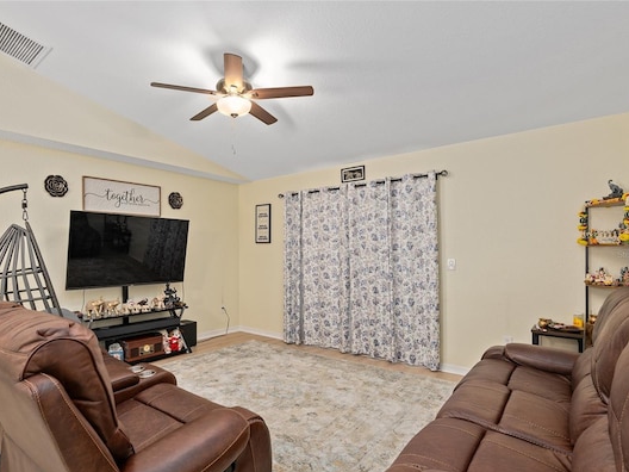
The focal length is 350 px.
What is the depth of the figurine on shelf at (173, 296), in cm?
475.0
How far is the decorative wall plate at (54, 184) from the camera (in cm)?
394.4
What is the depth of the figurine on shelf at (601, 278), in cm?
291.0
